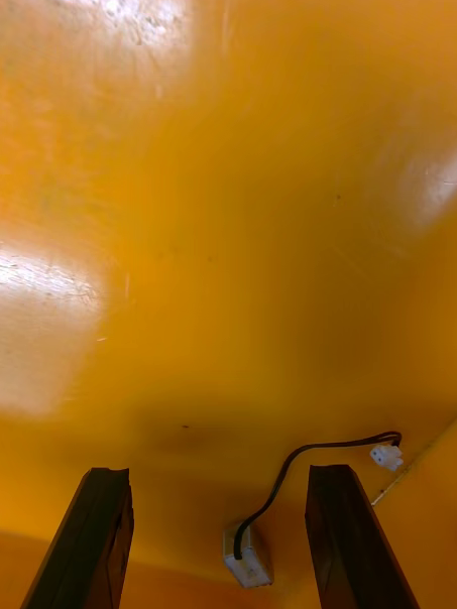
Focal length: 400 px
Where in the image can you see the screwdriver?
No screwdriver in view

Locate the bin floor and estimate the distance from the camera (centimeters).
(234, 233), 8.3 cm

Camera distance of point (282, 411) in centimeters?
10.8 cm

